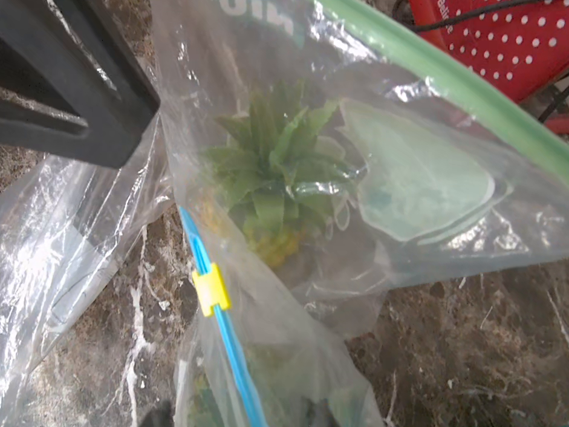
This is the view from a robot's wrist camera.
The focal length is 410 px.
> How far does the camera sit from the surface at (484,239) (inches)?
Around 8.5 in
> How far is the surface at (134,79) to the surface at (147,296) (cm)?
Around 30.9 cm
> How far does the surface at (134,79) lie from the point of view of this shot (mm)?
Around 134 mm
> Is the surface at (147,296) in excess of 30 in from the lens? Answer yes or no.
No
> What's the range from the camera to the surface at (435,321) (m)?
Around 0.456 m
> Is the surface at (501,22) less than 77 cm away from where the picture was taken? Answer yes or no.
Yes
